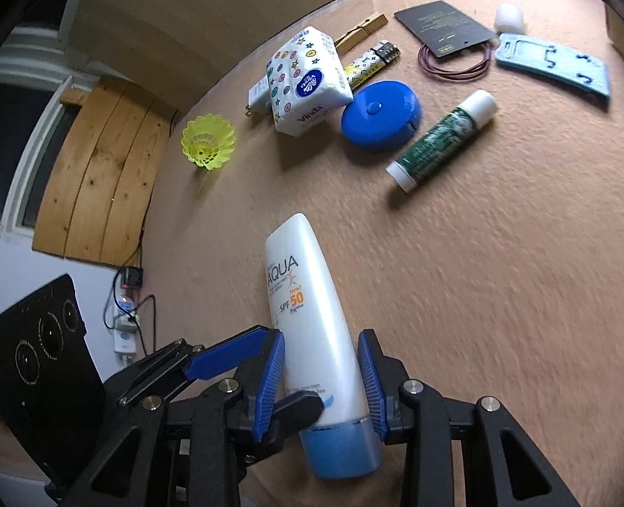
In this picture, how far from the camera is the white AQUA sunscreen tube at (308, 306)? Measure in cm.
11.8 centimetres.

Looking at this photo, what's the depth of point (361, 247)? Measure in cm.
13.5 centimetres.

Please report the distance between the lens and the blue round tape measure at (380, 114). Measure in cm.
12.6 centimetres.

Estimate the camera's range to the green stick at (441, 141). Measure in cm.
10.1 centimetres.

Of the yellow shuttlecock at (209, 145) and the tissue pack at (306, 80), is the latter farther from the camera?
Nope.

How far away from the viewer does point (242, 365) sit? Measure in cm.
9.2 centimetres.

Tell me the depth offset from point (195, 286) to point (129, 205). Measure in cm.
21.3 centimetres.

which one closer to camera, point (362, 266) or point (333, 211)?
Point (362, 266).

